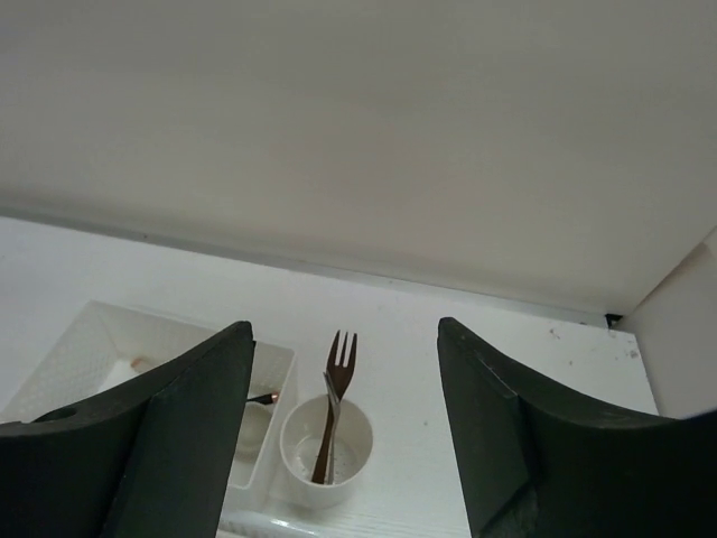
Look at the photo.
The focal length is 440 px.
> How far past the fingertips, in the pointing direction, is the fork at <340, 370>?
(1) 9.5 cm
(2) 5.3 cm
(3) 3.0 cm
(1) 9.5 cm
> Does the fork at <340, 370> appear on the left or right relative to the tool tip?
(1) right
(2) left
(2) left
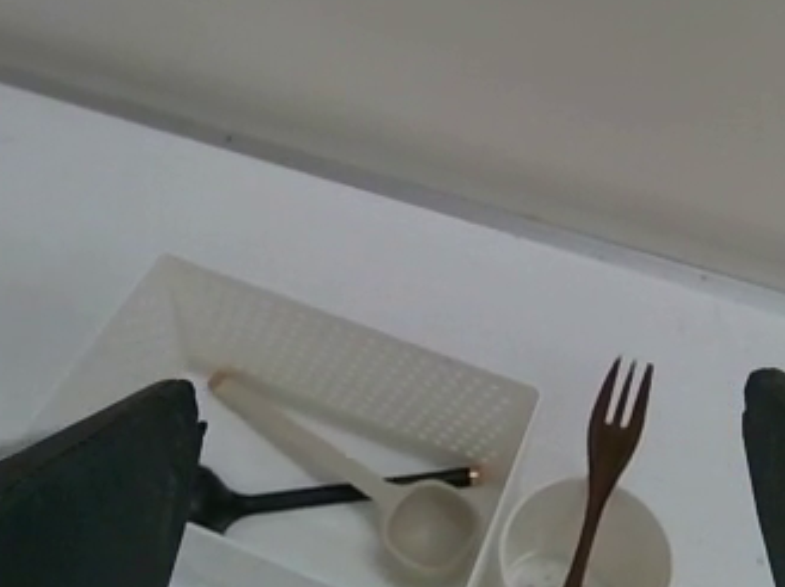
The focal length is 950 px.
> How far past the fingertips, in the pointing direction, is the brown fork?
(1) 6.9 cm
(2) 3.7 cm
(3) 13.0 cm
(3) 13.0 cm
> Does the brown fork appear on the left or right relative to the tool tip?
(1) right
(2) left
(1) right
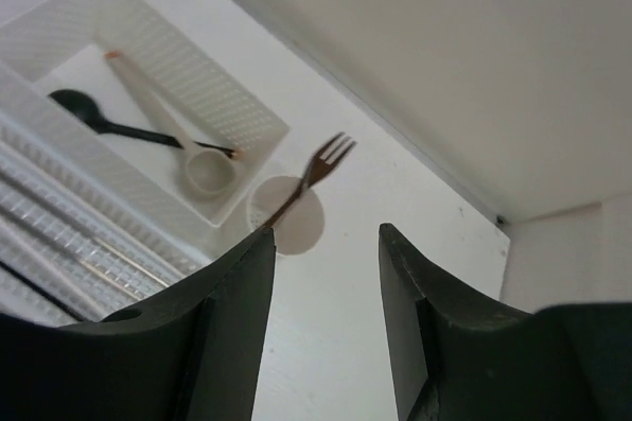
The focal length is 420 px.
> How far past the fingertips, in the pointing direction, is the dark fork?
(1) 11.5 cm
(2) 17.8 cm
(2) 17.8 cm
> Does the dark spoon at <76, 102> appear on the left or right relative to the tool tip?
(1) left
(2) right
(1) left
